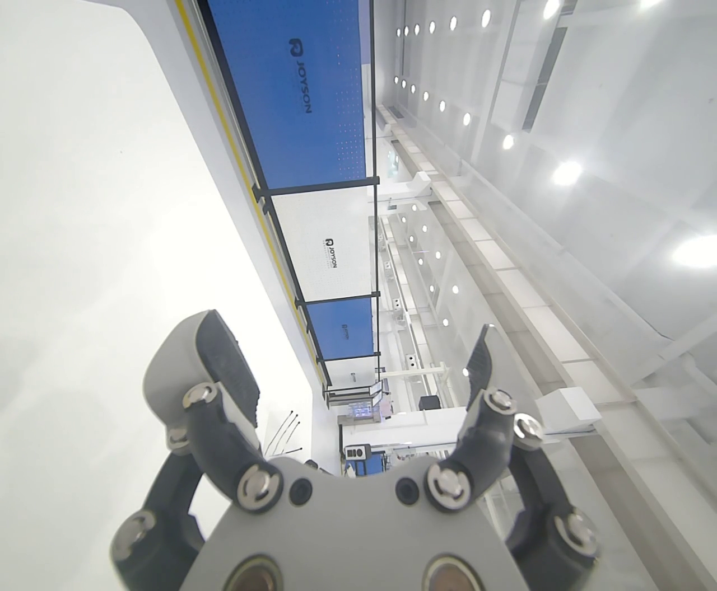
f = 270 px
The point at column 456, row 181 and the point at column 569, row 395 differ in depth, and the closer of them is the point at column 569, row 395.
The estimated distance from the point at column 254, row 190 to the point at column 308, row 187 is 0.44 meters.
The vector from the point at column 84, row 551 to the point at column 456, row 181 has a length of 5.86 meters.
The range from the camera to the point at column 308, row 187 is 2.14 meters.
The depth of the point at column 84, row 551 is 0.17 meters.
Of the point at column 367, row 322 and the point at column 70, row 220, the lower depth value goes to the point at column 70, row 220.
